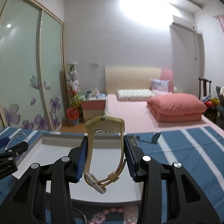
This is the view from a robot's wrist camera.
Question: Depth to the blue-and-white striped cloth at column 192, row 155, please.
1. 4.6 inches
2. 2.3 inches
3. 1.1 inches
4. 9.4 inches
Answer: 4.

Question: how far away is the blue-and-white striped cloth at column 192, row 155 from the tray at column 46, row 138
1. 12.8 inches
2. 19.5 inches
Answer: 2.

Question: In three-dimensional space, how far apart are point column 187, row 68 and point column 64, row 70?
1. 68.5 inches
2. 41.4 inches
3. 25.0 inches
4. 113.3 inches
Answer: 4.

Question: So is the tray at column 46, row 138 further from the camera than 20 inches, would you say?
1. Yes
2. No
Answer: 2.

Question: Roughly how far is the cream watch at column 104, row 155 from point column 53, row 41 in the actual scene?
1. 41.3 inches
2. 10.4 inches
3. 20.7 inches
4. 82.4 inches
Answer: 4.

